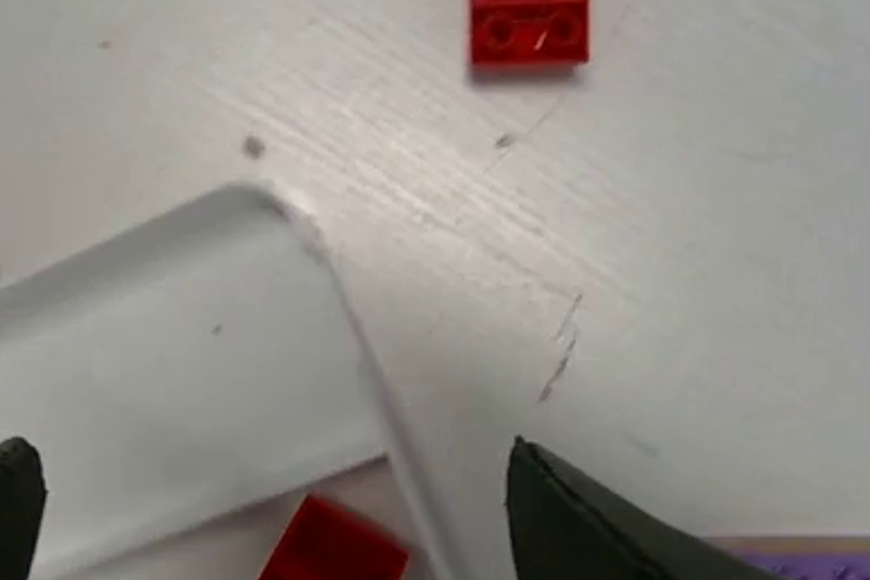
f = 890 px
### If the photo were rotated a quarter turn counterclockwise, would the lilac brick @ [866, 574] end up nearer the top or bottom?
Top.

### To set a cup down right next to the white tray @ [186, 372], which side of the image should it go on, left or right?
Left.

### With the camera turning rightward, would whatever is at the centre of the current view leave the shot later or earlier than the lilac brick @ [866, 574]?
Earlier.

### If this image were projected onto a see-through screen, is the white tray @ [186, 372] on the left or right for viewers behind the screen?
Right.

